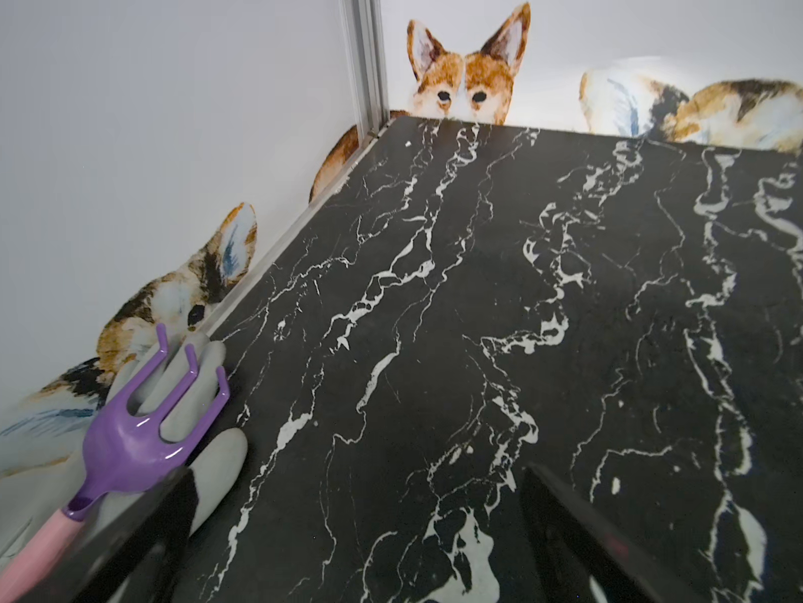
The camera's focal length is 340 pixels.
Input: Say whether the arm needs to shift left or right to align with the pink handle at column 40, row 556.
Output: left
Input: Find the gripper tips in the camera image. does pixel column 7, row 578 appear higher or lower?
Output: lower
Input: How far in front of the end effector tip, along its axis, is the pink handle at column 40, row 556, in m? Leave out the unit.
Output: 0.040
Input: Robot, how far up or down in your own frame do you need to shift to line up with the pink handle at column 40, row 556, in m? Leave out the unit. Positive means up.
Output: -0.110
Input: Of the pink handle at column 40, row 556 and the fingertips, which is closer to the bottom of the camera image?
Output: the pink handle at column 40, row 556
